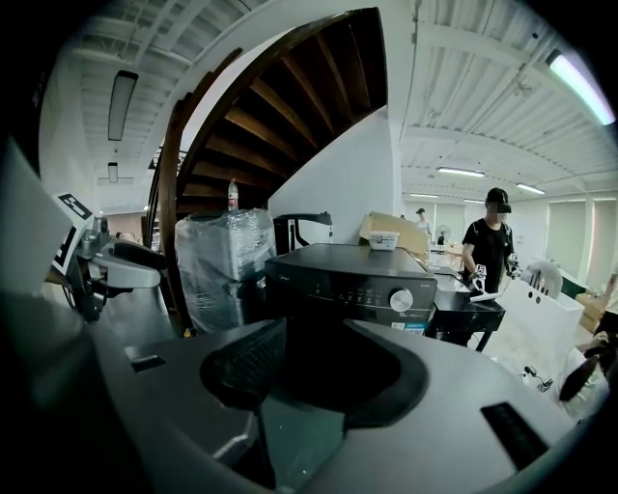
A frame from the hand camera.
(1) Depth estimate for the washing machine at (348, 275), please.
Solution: 41.7 centimeters
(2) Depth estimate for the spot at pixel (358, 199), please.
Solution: 167.6 centimeters
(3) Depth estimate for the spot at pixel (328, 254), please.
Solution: 67.3 centimeters
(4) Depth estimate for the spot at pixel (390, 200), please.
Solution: 156.5 centimeters
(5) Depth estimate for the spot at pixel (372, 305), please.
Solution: 39.7 centimeters
